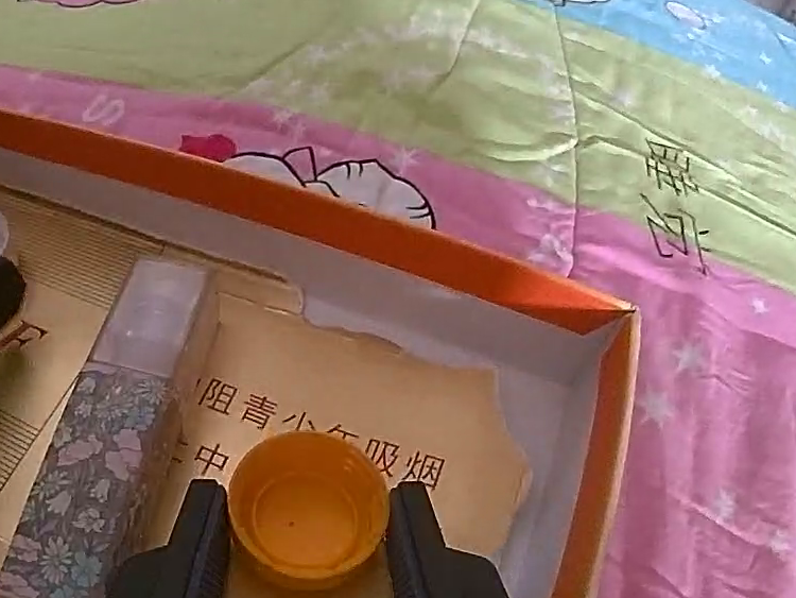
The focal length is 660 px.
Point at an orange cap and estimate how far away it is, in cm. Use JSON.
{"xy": [310, 506], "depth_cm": 11.9}
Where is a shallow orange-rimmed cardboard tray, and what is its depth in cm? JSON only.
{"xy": [557, 343], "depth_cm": 13.3}
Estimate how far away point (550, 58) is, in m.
0.231
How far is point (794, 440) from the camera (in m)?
0.143
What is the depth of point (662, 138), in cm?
20.8
